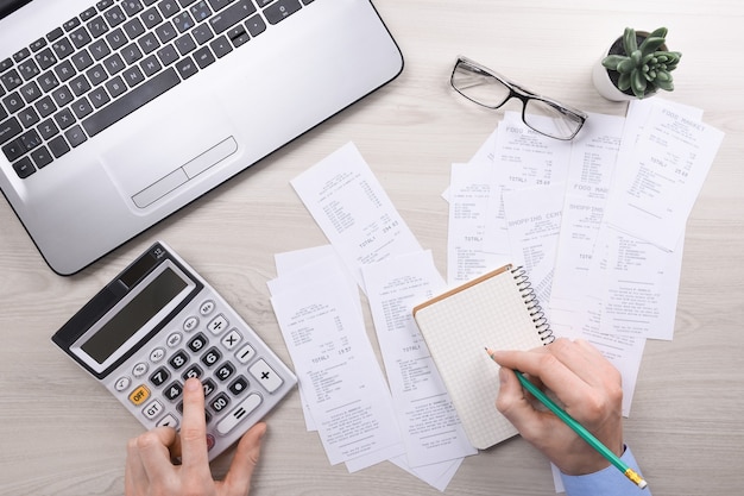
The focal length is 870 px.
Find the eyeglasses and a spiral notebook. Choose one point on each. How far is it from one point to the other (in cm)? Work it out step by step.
Eyeglasses: at (505, 90), depth ≈ 82.9 cm
Spiral notebook: at (475, 330), depth ≈ 82.2 cm
Offset in the image plane ≈ 22.9 cm
Depth offset = 82.9 - 82.2 = 0.7 cm
Straight-line distance = sqrt(offset in the image plane^2 + depth offset^2) = sqrt(22.9^2 + 0.7^2) = 22.9 cm
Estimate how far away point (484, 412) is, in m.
0.824
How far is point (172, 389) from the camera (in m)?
0.815
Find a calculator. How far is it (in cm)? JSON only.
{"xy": [176, 349], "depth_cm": 81.7}
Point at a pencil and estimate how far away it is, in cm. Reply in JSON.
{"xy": [579, 429], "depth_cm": 77.2}
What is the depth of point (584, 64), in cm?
83.5
